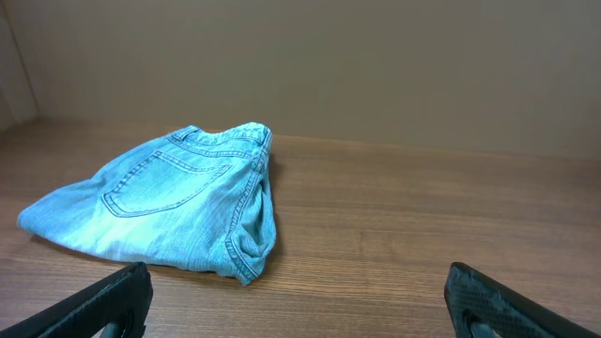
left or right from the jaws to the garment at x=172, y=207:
left
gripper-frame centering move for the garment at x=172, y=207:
left by 13.7 centimeters and down by 10.7 centimeters
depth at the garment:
32.5 centimeters
